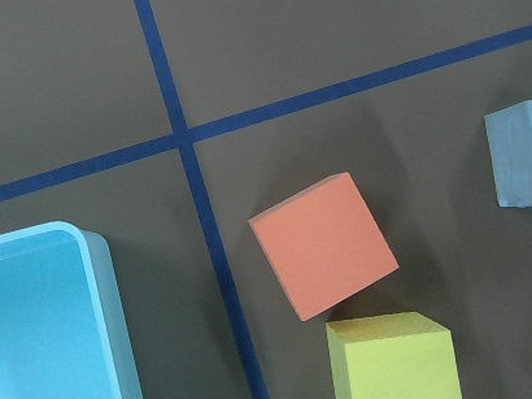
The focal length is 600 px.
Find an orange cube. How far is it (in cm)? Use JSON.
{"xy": [326, 247], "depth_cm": 33.5}
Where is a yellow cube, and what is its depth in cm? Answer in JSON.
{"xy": [395, 364], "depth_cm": 32.5}
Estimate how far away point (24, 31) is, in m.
0.403
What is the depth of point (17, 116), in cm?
39.7
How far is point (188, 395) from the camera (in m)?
0.380
